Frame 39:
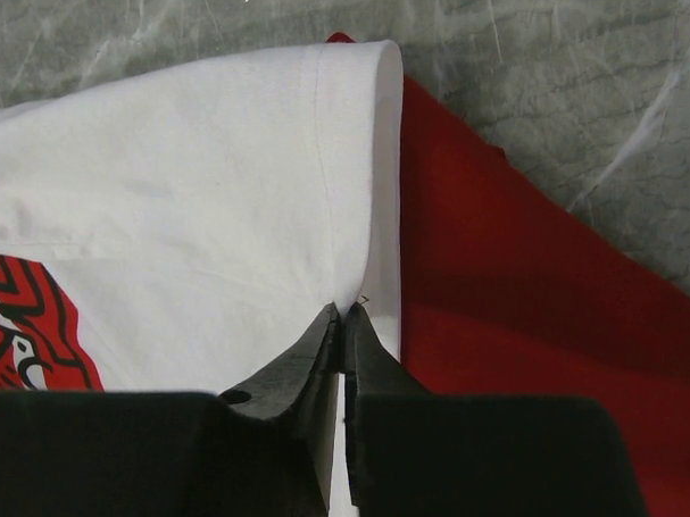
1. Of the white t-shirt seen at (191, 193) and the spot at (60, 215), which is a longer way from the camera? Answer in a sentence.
Comparing how far the white t-shirt seen at (191, 193) and the spot at (60, 215) are from the camera, the farther is the spot at (60, 215).
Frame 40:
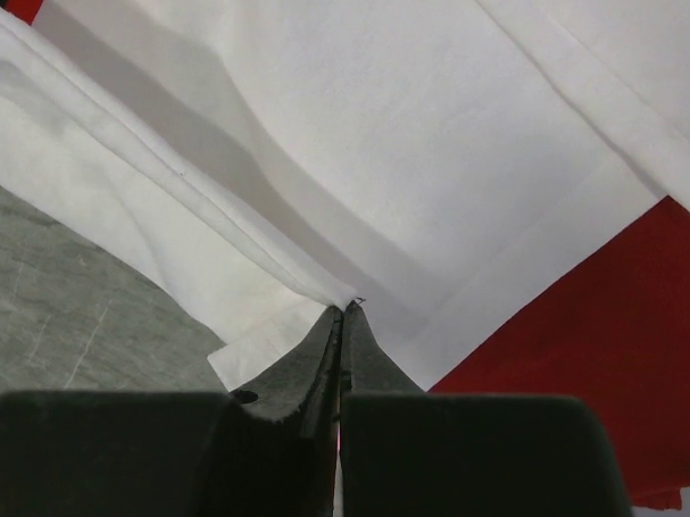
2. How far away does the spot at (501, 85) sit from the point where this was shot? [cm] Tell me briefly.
The depth of the spot at (501, 85) is 15.2 cm.
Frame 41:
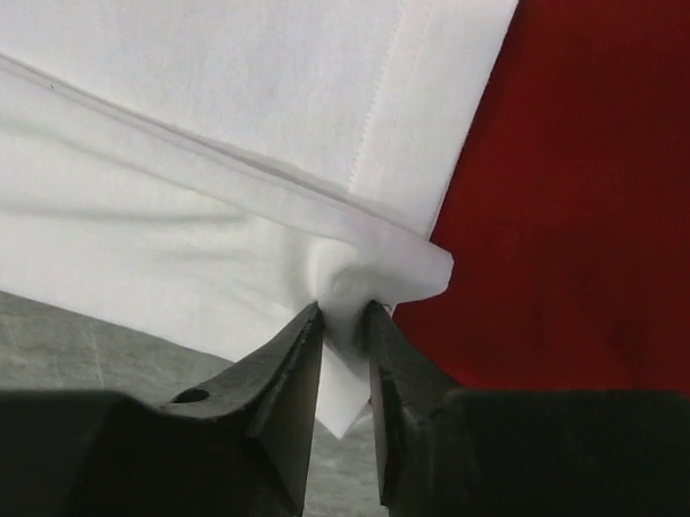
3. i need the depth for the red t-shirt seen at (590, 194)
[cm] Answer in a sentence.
The distance from the camera to the red t-shirt seen at (590, 194) is 11.8 cm.
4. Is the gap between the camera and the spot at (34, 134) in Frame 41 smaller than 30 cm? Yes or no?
Yes
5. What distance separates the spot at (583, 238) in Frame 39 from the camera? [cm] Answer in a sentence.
The spot at (583, 238) in Frame 39 has a depth from the camera of 13.6 cm.
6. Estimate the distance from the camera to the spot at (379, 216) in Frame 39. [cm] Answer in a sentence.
From the lens, the spot at (379, 216) in Frame 39 is about 13.7 cm away.
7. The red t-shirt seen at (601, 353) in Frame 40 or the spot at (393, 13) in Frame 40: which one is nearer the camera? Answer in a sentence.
Out of the red t-shirt seen at (601, 353) in Frame 40 and the spot at (393, 13) in Frame 40, closest to the camera is the spot at (393, 13) in Frame 40.
